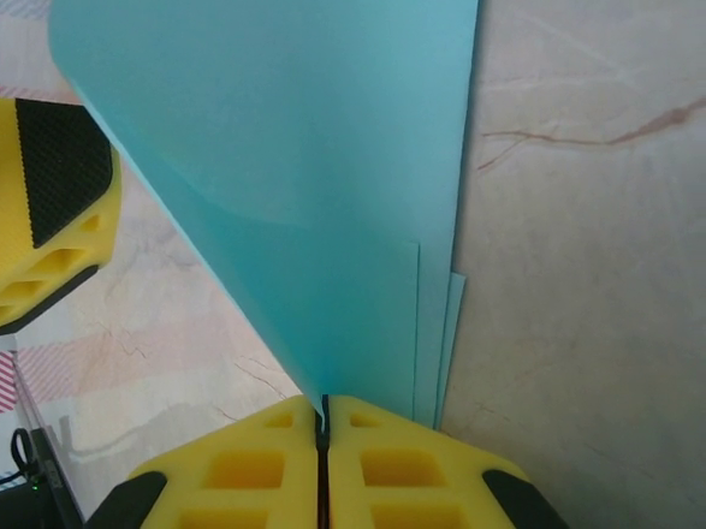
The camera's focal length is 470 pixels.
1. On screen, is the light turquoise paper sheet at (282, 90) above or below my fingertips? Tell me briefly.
The light turquoise paper sheet at (282, 90) appears above the fingertips in the picture.
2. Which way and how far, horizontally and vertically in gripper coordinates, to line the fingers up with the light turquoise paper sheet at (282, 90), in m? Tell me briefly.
Shift 0.008m to the left and 0.059m up.
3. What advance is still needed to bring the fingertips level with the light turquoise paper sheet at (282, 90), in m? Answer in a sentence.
The forward offset of the light turquoise paper sheet at (282, 90) from the gripper's fingertips along the gripper's pointing direction is 0.024m.
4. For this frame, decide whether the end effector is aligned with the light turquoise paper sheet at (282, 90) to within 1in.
no
